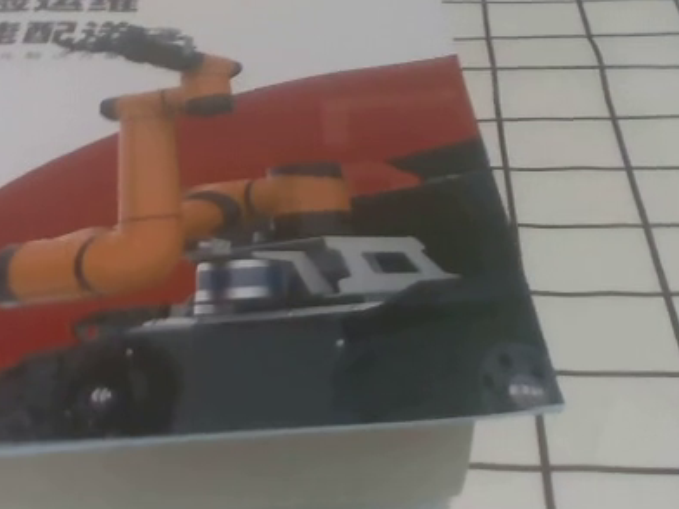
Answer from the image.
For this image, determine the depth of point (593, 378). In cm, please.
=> 32.5 centimetres
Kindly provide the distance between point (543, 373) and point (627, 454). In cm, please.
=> 7.7 centimetres
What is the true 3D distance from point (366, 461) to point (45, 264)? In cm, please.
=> 10.2 centimetres
